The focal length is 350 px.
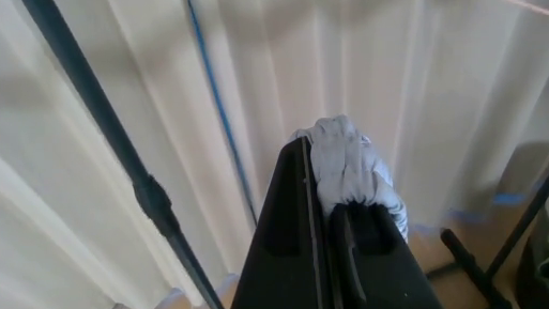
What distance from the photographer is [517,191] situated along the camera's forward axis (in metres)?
1.162

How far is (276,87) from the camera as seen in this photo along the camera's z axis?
2.351ft

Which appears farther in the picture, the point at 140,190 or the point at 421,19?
the point at 421,19

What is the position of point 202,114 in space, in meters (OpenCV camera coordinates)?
(-0.136, -0.075, 0.669)

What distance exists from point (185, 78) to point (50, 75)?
0.201 metres

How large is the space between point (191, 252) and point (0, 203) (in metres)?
0.536

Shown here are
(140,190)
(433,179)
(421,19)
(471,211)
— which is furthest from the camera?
(471,211)

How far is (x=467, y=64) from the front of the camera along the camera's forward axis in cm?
75.0

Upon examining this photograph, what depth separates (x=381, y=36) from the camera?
25.99 inches

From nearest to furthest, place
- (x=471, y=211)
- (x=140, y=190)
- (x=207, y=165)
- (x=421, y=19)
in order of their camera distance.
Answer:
1. (x=140, y=190)
2. (x=421, y=19)
3. (x=207, y=165)
4. (x=471, y=211)

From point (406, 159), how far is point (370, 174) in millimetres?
903

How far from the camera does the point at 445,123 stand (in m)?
0.862

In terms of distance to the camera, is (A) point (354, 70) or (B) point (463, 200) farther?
(B) point (463, 200)

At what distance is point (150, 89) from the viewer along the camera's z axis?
0.676 meters

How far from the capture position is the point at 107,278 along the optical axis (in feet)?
3.162

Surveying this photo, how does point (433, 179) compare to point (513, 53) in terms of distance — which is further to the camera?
point (433, 179)

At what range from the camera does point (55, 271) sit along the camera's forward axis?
0.944 m

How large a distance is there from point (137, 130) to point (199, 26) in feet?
0.835

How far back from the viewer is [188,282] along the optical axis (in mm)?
1023

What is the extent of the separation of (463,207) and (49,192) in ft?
3.987

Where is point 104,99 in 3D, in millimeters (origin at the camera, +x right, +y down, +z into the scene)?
(-160, -51, 333)

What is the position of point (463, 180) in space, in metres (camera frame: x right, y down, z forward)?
(0.575, 0.078, 1.027)

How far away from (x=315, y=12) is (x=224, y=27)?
151mm
